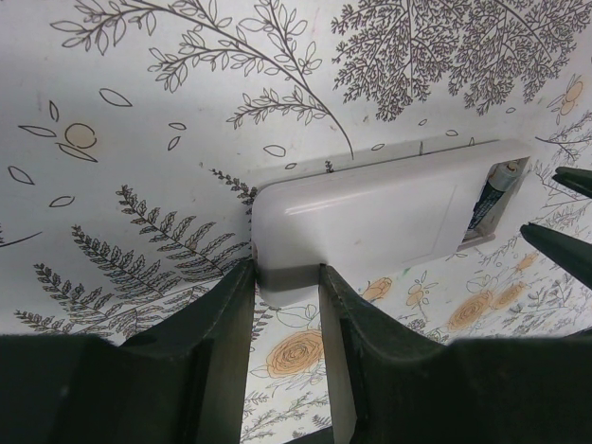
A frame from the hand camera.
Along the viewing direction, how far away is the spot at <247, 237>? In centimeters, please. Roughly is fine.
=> It's about 15 centimeters away.
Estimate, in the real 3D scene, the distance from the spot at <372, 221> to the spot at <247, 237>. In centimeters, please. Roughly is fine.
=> Best guess: 5 centimeters.
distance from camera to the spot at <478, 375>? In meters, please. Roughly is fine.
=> It's about 0.03 meters away.
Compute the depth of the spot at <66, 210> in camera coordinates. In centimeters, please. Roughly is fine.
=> It's roughly 11 centimeters from the lens.
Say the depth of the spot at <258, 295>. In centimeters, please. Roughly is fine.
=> 17 centimeters or so.
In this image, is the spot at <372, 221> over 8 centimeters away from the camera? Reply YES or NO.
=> YES
